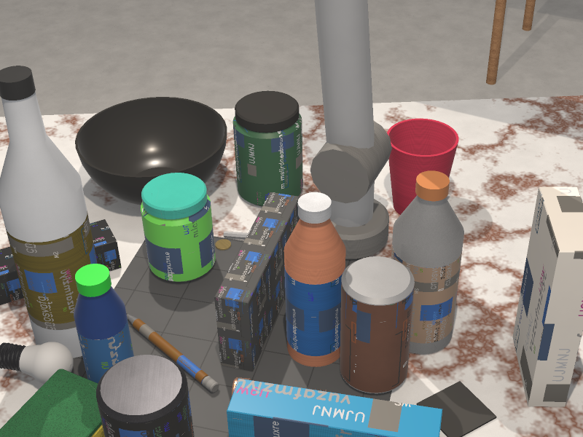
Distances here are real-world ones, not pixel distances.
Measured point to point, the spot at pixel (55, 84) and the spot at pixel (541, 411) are 209.0 cm apart.
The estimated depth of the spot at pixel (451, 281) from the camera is 86.9 cm.
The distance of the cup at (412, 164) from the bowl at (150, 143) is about 36.3 cm.
